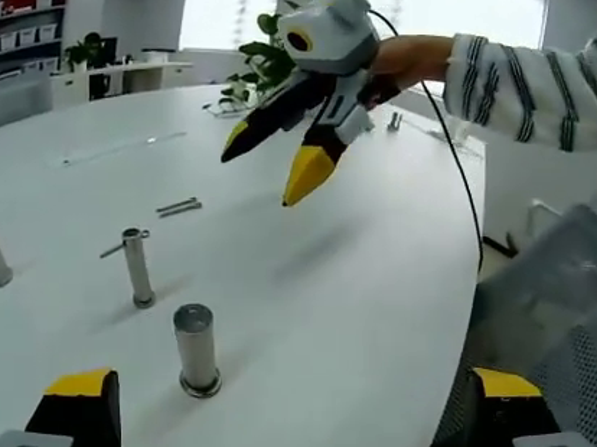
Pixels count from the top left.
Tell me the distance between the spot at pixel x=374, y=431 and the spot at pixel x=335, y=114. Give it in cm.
22.7 cm
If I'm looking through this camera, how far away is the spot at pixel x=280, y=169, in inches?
18.8 in
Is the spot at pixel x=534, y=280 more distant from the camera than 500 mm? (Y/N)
N
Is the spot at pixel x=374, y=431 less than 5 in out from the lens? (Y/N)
N
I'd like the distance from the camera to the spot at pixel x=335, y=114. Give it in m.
0.228 m
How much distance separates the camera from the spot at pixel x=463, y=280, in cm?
31.1 cm
